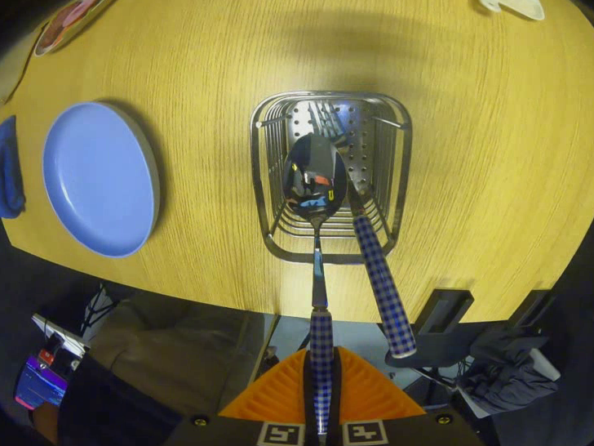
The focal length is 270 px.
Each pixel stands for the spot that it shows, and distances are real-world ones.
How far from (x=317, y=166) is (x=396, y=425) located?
14.0 centimetres

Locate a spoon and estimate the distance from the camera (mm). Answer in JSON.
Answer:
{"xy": [315, 178], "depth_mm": 145}

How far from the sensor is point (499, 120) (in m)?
0.177

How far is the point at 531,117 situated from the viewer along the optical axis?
0.164 metres

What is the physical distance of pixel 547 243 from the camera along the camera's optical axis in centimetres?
22.2

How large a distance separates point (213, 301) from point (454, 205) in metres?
0.312

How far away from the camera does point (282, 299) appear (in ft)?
1.008

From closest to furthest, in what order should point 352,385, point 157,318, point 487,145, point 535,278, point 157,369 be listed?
point 352,385 → point 487,145 → point 535,278 → point 157,369 → point 157,318

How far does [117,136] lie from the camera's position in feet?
0.744

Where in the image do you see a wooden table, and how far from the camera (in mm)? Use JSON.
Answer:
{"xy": [498, 153], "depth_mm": 193}

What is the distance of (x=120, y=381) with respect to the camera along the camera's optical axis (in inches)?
9.47

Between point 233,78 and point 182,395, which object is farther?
point 182,395

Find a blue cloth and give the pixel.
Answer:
[0,174]

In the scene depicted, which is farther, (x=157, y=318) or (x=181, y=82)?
(x=157, y=318)

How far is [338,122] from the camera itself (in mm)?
202

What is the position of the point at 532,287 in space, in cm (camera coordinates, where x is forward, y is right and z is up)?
(25.0, 32.0, -9.4)

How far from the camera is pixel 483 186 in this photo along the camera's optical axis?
211 millimetres

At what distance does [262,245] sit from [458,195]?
0.671 ft

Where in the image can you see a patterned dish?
(80, 11)

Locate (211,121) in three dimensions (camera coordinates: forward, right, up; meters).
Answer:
(0.221, -0.079, 0.107)

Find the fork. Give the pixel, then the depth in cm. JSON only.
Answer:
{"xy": [382, 284], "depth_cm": 12.2}

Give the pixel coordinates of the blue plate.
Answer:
(99,178)

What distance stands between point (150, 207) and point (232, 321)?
0.286 meters
